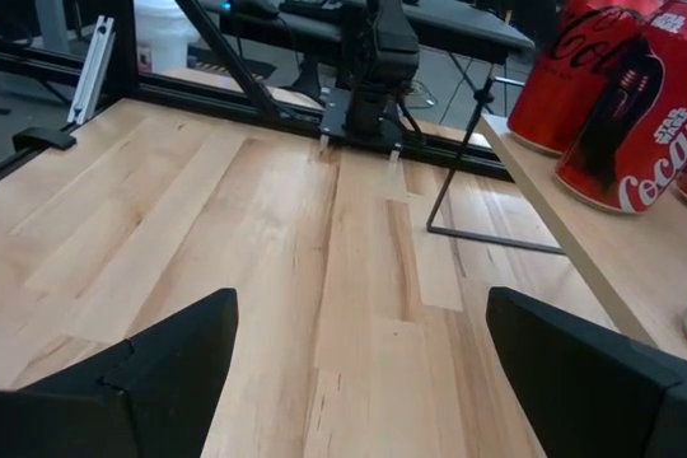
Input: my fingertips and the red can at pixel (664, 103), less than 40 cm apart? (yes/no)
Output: Yes.
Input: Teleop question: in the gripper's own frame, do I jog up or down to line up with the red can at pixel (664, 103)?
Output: Up.
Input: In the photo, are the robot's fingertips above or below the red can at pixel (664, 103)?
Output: Below.
